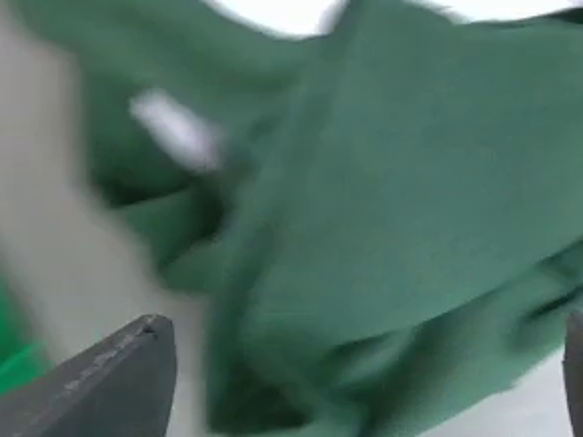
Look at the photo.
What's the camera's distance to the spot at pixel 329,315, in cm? 23.4cm from the camera.
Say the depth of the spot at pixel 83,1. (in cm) Close to 23.5cm.
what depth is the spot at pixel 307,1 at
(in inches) The camera is 10.4in from the spot at pixel 307,1.
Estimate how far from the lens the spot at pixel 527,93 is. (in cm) Around 20.0cm.
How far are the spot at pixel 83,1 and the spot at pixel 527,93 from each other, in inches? roughly 5.1in
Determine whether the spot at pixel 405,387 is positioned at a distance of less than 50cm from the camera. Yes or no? yes
